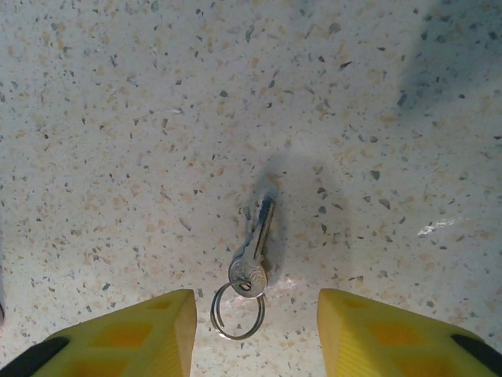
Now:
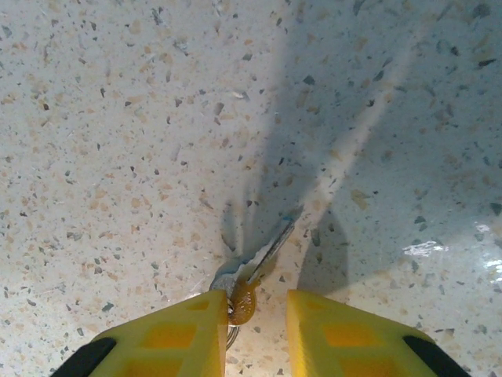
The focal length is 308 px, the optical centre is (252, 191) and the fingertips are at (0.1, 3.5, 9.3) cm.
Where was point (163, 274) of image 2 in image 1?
[142, 255]
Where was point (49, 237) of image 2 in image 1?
[58, 235]
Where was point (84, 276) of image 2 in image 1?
[86, 264]
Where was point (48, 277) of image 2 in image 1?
[61, 267]
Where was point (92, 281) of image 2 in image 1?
[92, 267]
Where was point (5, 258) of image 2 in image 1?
[30, 256]
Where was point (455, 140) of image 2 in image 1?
[335, 125]
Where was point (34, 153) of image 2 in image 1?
[41, 172]
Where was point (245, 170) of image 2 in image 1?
[188, 167]
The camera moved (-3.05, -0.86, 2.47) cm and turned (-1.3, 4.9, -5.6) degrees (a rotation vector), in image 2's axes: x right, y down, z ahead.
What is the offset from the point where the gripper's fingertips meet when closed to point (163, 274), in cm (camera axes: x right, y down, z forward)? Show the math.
Same point in image 1: (142, 255)
Lens distortion: small
Corrected for the turn = (142, 255) rotated by (1.3, -4.9, 5.6) degrees = (106, 237)
Shift in x = 106 - 163 = -57 px
Pixels from centre = 106 - 252 = -146 px
Depth = (focal length * move right - pixels from centre * move ahead) / shift = (308 * (-3.05) - (-146) * 2.47) / (-57) = (-939.4 - (-360.62)) / (-57) = -578.78 / (-57) = 10.2 cm
Right of the camera = (x - centre x) * depth / focal length = (163 - 252) * 10.2 / 308 = -2.9 cm
Down from the camera = (y - centre y) * depth / focal length = (274 - 191) * 10.2 / 308 = 2.7 cm
From the fingertips = (right, down, depth) - fingertips = (-2.9, 2.7, 10.2) - (0.1, 3.5, 9.3) = (-3.0, -0.8, 0.9) cm
Between the fingers? maybe
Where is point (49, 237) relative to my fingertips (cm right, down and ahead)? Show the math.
Same point in image 1: (58, 235)
Lens distortion: small
Corrected for the turn = (58, 235) rotated by (1.3, -4.9, 5.6) degrees = (16, 209)
Shift in x = 16 - 49 = -33 px
Pixels from centre = 16 - 252 = -236 px
Depth = (focal length * move right - pixels from centre * move ahead) / shift = (308 * (-3.05) - (-236) * 2.47) / (-33) = (-939.4 - (-582.92)) / (-33) = -356.48 / (-33) = 10.8 cm
Right of the camera = (x - centre x) * depth / focal length = (49 - 252) * 10.8 / 308 = -7.1 cm
Down from the camera = (y - centre y) * depth / focal length = (237 - 191) * 10.8 / 308 = 1.6 cm
From the fingertips = (right, down, depth) - fingertips = (-7.1, 1.6, 10.8) - (0.1, 3.5, 9.3) = (-7.2, -1.9, 1.5) cm
Between the fingers? no
